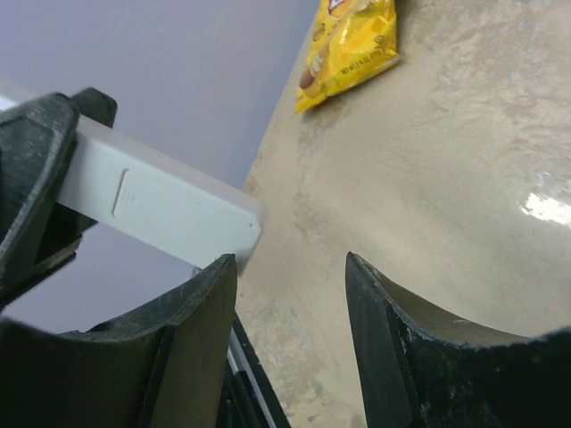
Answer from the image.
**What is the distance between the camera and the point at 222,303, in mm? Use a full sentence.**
The image puts the point at 222,303 at a depth of 119 mm.

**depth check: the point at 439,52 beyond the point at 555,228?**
Yes.

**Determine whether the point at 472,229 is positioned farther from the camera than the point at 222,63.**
No.

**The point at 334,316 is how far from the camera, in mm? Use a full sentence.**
The point at 334,316 is at a depth of 331 mm.

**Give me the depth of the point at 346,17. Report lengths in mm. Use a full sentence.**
The point at 346,17 sits 365 mm from the camera.

